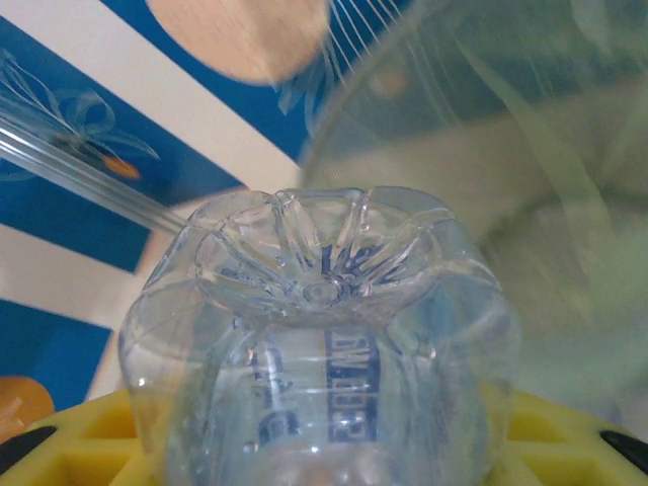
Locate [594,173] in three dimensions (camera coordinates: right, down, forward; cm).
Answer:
(26.6, -6.8, 38.4)

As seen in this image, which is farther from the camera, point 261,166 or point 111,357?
point 111,357

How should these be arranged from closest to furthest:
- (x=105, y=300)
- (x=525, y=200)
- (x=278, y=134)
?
1. (x=525, y=200)
2. (x=278, y=134)
3. (x=105, y=300)

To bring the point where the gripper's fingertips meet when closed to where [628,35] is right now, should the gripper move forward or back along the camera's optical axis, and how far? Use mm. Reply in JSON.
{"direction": "forward", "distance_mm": 153}

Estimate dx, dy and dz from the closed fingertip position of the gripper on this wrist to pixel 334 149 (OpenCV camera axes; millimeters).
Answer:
(8, -105, 209)

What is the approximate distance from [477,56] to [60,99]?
522 mm

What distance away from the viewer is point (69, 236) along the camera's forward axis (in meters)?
0.689

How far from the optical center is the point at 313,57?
1.237 feet

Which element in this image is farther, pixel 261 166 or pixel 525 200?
pixel 261 166

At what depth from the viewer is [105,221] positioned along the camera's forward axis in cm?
73.9

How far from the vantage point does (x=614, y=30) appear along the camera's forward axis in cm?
24.7

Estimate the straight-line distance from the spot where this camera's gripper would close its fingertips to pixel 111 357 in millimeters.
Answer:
767

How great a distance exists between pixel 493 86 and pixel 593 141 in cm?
11.0

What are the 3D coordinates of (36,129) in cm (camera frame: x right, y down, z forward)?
(-44.2, -17.7, 61.1)

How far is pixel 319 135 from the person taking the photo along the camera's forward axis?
30.2cm

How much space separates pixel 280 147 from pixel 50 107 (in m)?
0.333

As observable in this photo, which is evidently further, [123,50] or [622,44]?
[123,50]

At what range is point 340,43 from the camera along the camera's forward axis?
0.355 metres

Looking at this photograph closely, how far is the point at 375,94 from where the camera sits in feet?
1.032

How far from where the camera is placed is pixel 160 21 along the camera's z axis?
14.74 inches

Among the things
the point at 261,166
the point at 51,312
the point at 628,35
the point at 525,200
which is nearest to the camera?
the point at 628,35

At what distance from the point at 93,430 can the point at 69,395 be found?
0.759 metres

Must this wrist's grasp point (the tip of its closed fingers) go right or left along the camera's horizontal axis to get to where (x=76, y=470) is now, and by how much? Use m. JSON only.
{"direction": "left", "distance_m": 0.038}

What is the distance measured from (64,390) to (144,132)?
459 mm

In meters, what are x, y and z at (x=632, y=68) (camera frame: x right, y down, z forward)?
(0.210, -0.118, 0.267)

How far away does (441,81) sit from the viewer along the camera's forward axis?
32.2 centimetres

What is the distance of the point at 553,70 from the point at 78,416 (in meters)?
0.363
